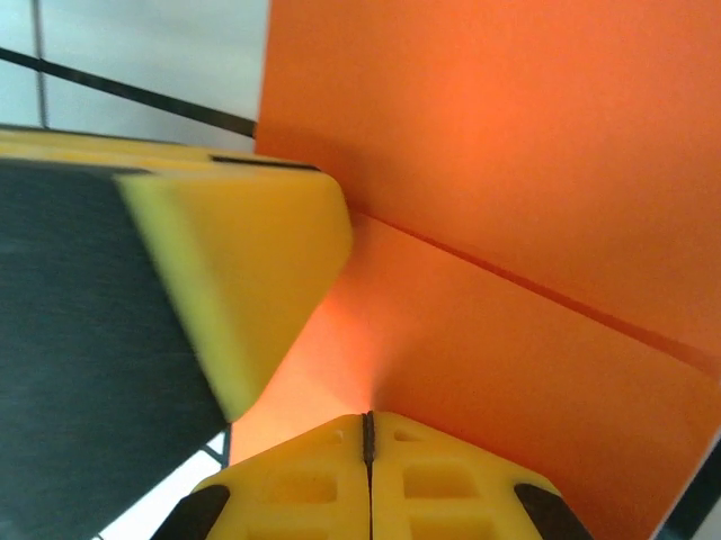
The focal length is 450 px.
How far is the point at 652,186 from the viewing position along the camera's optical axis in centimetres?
6.3

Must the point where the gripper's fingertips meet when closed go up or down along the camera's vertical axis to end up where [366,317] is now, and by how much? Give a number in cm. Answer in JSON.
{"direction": "up", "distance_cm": 2.5}

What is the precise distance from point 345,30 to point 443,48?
0.021 metres

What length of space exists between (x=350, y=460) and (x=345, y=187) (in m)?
0.052

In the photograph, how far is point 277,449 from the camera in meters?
0.075

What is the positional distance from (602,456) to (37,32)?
0.190m

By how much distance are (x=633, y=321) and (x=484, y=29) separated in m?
0.051

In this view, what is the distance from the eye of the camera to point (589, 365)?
2.80 inches

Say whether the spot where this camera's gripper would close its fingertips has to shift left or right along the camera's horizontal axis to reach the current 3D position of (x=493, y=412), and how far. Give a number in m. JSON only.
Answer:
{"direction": "right", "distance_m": 0.022}

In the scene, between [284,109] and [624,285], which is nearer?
[624,285]

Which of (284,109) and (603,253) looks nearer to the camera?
(603,253)

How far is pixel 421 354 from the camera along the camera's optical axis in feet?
0.290

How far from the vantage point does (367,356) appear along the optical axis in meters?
0.096

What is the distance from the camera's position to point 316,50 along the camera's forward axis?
8.8 centimetres

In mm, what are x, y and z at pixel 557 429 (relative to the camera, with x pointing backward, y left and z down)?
(-75, -34, 26)

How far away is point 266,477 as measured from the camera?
0.219 feet

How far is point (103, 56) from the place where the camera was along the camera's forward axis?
12.5 cm

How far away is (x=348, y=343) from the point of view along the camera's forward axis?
98 mm

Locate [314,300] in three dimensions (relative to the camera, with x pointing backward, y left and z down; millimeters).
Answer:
(-72, 7, 4)

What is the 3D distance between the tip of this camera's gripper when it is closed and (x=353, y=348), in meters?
0.019

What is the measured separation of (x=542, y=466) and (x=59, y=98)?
0.170m

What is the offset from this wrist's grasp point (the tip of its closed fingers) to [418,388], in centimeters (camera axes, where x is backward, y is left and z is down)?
(0.3, -1.0, -1.1)

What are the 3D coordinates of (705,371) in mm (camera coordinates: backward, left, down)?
(-64, -50, 14)

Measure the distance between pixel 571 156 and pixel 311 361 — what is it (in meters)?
0.070
